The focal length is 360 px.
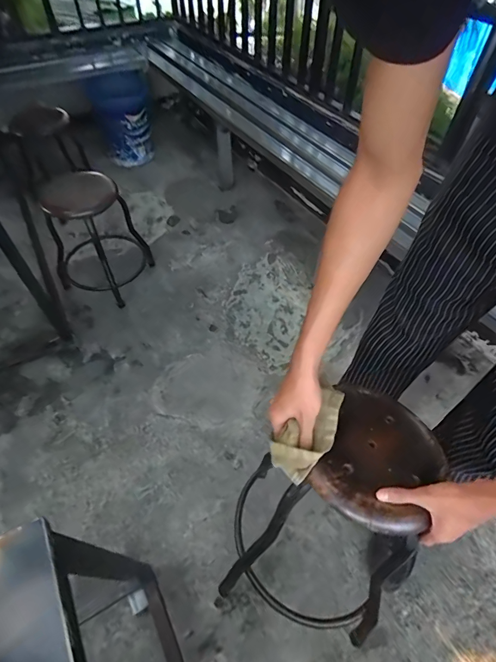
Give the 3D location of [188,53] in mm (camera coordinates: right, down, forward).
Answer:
(-376, -1749, 2281)

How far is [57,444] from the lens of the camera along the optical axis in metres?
1.076

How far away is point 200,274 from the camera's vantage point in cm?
152.2

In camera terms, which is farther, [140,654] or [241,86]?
[241,86]

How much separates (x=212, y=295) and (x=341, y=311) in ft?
3.413

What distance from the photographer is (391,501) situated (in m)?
0.474

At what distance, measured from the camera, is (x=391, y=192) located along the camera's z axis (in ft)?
1.269

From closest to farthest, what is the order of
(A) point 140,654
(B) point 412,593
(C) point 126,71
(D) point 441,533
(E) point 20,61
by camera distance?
1. (D) point 441,533
2. (A) point 140,654
3. (B) point 412,593
4. (E) point 20,61
5. (C) point 126,71

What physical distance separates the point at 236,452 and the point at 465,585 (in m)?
0.661

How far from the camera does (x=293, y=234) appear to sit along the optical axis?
6.236 ft

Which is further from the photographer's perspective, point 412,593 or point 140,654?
point 412,593

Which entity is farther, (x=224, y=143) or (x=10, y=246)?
(x=224, y=143)

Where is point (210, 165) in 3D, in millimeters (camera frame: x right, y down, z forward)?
(-190, -832, 1821)

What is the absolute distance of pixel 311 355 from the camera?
1.580 ft

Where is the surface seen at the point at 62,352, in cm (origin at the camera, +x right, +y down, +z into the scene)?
(-63.6, 7.4, 124.1)

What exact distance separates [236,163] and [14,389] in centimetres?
158.2

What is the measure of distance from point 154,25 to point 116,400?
231.5 cm

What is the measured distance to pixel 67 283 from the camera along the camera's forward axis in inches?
54.15

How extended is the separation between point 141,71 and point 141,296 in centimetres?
148.4

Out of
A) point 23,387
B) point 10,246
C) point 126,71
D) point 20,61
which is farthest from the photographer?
point 126,71

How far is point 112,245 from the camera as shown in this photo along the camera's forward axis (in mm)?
1566

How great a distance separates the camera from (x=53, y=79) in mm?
1666

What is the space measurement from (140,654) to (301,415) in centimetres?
74.1
